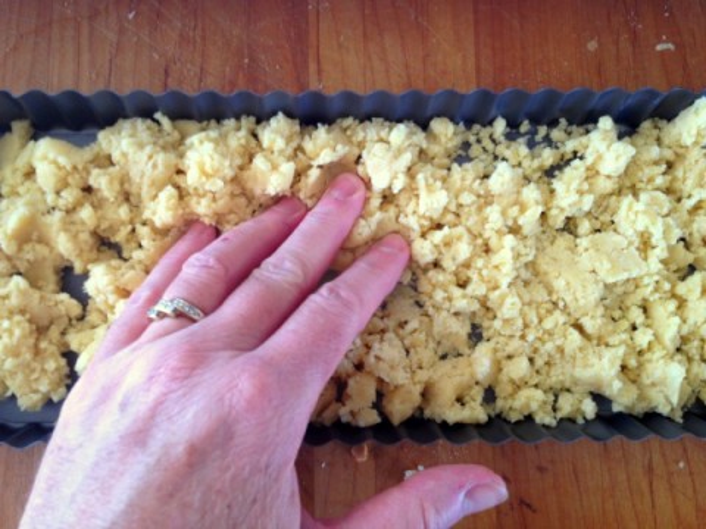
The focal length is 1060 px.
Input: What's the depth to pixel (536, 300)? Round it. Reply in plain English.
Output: 0.47 m from the camera.
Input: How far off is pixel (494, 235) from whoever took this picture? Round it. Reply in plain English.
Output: Depth: 0.46 m.
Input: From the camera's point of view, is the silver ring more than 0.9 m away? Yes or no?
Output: no
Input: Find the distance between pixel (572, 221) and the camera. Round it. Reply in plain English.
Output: Roughly 0.48 m from the viewpoint.
